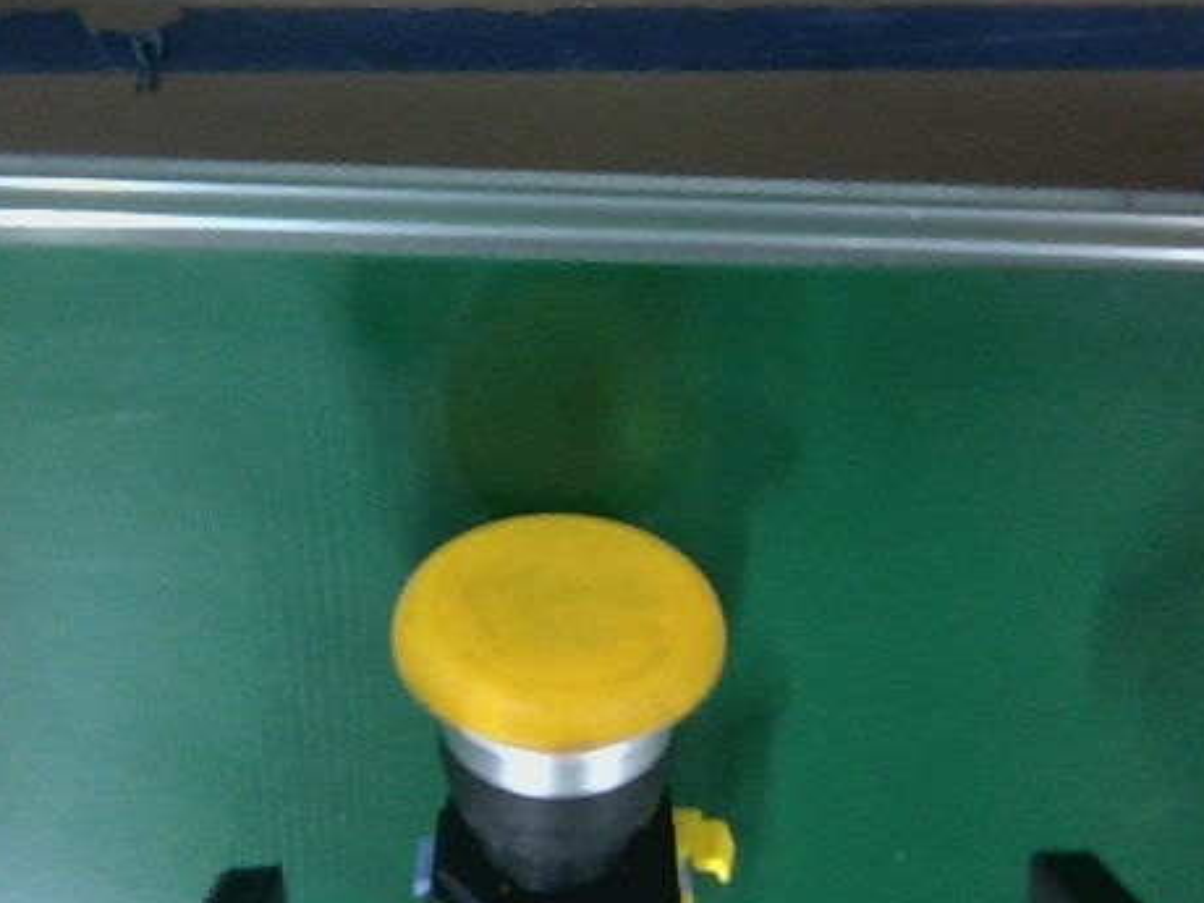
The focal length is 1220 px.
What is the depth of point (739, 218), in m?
0.144
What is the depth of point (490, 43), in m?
0.195
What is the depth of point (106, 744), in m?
0.175
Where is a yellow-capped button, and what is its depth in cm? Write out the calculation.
Pixel: (550, 632)
Opposite edges: (393, 632), (723, 632)
Size in the image = 723 - 393 = 330 px
Actual size ~ 4.1 cm
Distance from the camera = focal length * actual size / size in the image = 1220 * 4.1 / 330 = 15.2 cm
